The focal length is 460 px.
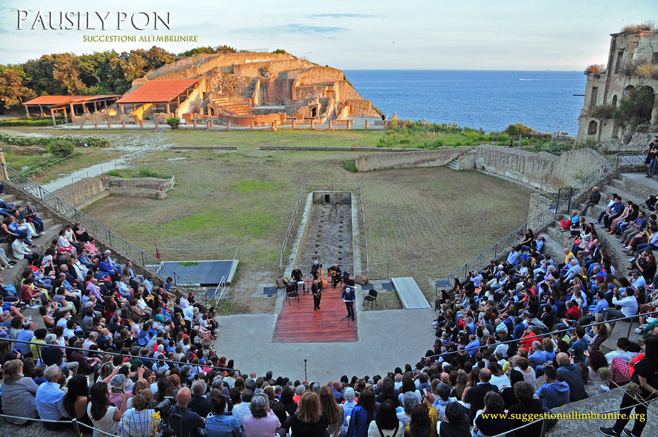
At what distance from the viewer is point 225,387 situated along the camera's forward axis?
281 inches

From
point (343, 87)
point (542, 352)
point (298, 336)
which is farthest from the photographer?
point (343, 87)

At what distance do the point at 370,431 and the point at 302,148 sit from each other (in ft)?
110

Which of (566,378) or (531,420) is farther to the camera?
(566,378)

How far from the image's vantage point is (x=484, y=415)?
5160mm

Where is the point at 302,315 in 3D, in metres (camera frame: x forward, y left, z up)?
(13.01, 0.76, -2.77)

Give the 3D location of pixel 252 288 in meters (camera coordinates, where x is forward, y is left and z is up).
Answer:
(14.87, 2.48, -2.27)

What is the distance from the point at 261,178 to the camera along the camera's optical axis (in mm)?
29219

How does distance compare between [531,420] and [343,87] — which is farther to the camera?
[343,87]

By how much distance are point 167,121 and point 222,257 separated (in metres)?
36.0

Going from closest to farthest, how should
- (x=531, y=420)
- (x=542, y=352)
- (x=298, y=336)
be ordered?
(x=531, y=420) → (x=542, y=352) → (x=298, y=336)

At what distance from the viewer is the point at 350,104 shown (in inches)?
2484

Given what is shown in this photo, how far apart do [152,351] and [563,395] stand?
6922 millimetres

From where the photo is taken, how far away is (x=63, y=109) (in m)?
54.6

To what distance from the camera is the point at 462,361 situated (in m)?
8.61

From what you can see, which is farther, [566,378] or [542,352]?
[542,352]

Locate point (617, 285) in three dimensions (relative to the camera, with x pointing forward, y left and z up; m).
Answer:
(8.87, -5.60, -1.29)

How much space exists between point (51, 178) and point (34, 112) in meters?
40.4

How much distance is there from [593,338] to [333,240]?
540 inches

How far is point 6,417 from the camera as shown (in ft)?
19.1

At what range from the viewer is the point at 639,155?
16.4 meters

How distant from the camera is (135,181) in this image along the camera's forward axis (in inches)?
1062

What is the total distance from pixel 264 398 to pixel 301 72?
62651 mm
